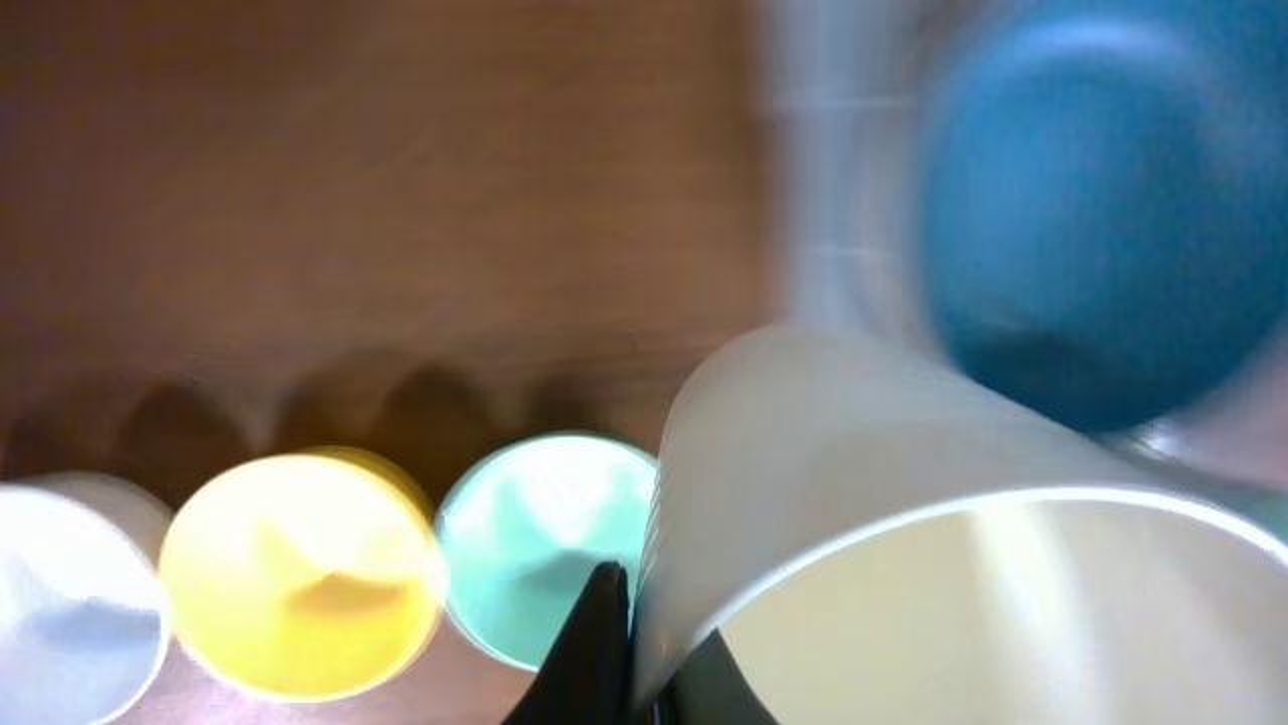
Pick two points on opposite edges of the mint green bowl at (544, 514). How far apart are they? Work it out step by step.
Physical size ≈ 11.2 cm
Edge pixels: (513, 664), (559, 433)
Size in the image = sqrt((559 - 513)^2 + (664 - 433)^2) = 236 px
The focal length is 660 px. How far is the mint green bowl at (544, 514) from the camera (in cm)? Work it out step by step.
Depth = focal length * physical size / size in the image = 660 * 11.2 / 236 = 31.3 cm
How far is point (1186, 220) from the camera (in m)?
0.295
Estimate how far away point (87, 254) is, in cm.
28.0
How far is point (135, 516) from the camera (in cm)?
27.2
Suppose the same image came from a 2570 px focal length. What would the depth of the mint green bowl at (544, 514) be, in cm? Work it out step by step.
Depth = focal length * physical size / size in the image = 2570 * 11.2 / 236 = 122.0 cm
